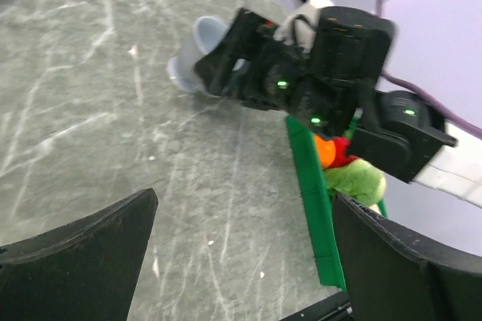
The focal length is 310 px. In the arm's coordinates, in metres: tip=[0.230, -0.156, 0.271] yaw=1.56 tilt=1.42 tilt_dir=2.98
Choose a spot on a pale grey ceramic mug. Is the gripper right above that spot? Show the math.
Pale grey ceramic mug: pixel (209, 30)
Where the gripper would land: (69, 261)
Error right in the picture: about 0.075 m
Error up in the picture: about 0.325 m
Picture right, in the arm's axes = (cos(yaw), sin(yaw)) = (cos(1.56), sin(1.56)) = (0.011, 1.000)
Picture up, in the arm's axes = (-sin(yaw), cos(yaw)) = (-1.000, 0.011)
Move = error right * picture right + error up * picture up = 0.075 * (0.011, 1.000) + 0.325 * (-1.000, 0.011) = (-0.324, 0.079) m
Goal = tip + move = (0.230, -0.156) + (-0.324, 0.079) = (-0.094, -0.077) m
Distance to move = sqrt((-0.324)^2 + 0.079^2) = 0.333 m
Lined up (within 0.02 m)? 0.333 >= 0.02, so no
